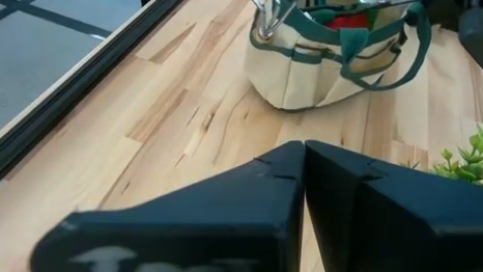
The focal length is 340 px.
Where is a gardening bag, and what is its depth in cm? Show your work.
Position in the image: (314, 62)
Endpoints: (250, 36), (430, 29)
Size in the image = √((430 - 250)² + (36 - 29)²) = 180 px
True size ≈ 18.5 cm
Depth = focal length × true size / size in the image = 340 × 18.5 / 180 = 34.9 cm
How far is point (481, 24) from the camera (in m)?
0.277
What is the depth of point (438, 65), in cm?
52.2
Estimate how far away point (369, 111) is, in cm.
43.6
